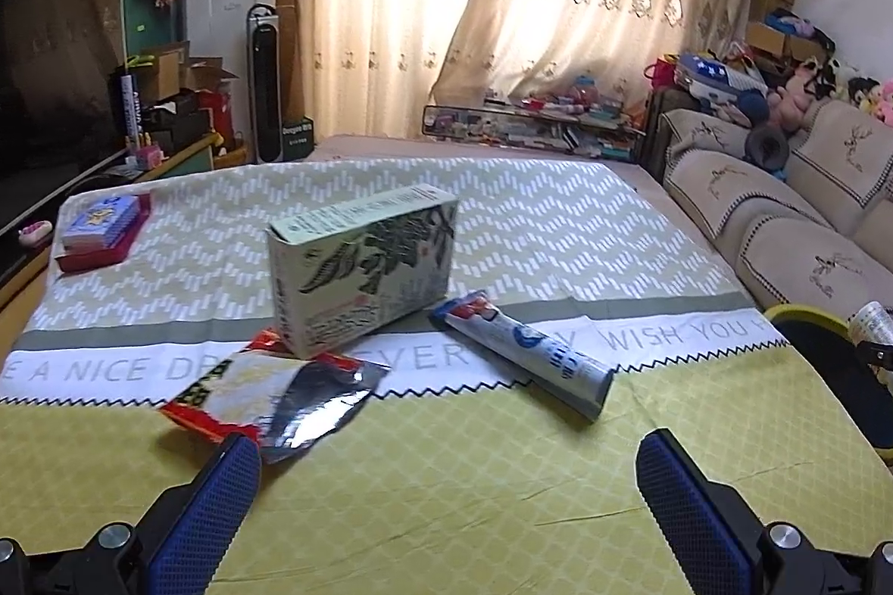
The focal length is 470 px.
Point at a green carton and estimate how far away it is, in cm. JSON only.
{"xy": [364, 274], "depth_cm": 25.0}
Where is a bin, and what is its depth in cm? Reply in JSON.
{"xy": [819, 319], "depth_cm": 42.2}
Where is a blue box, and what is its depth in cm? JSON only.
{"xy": [103, 228], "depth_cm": 31.7}
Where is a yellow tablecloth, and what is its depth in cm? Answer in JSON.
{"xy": [448, 569], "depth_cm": 16.7}
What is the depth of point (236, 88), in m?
2.056
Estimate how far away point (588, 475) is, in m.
0.208
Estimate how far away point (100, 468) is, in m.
0.179
